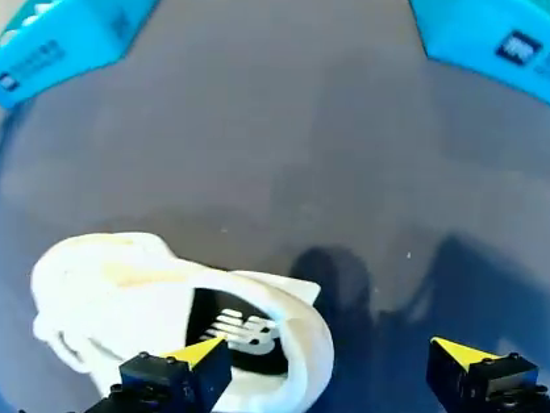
point column 342, row 116 z distance from camera (centimetres) = 25.7
point column 367, row 340 camera distance (centimetres) = 20.7
point column 250, row 63 depth (from camera) (centimetres) = 28.2
